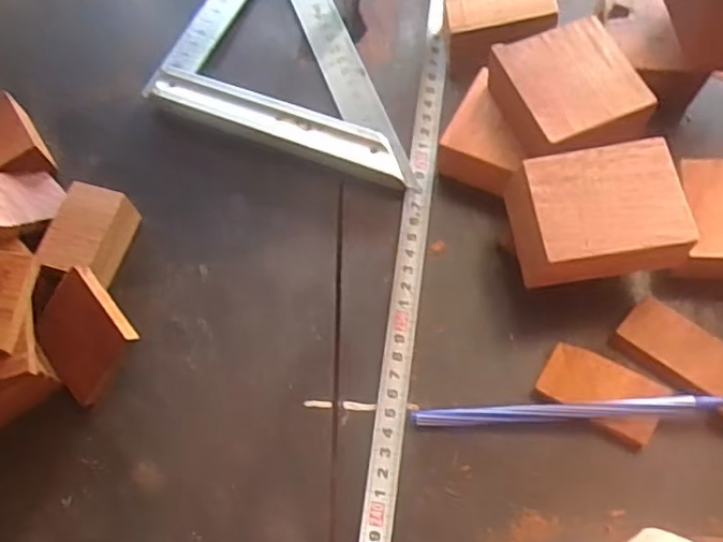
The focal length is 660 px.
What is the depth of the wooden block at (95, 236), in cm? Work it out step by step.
Edge pixels: (103, 187), (60, 274)
Actual size ≈ 5.6 cm
Size in pixels = √((103 − 60)² + (274 − 187)²) = 97 px
Distance = focal length × actual size ÷ size in pixels = 660 × 5.6 ÷ 97 = 38.1 cm
